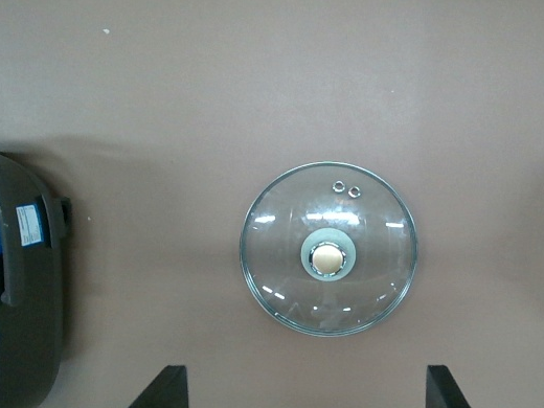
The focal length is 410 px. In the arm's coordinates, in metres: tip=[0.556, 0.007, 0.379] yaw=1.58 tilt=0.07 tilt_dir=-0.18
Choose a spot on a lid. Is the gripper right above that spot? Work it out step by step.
Lid: pixel (329, 236)
Where the gripper would land: (330, 221)
Offset right in the image ~ -0.001 m
Offset up in the image ~ -0.015 m
Image right, in the arm's axes = (cos(yaw), sin(yaw)) = (cos(1.58), sin(1.58)) = (-0.009, 1.000)
Image up, in the arm's axes = (-sin(yaw), cos(yaw)) = (-1.000, -0.009)
Move = offset right * image right + offset up * image up = -0.001 * (-0.009, 1.000) + (-0.015) * (-1.000, -0.009) = (0.015, -0.001) m
New position = tip + move = (0.556, 0.007) + (0.015, -0.001) = (0.571, 0.006) m
Distance to move = sqrt(0.015**2 + (-0.001)**2) = 0.015 m
Lined up (within 0.02 m)? 0.015 < 0.02, so yes
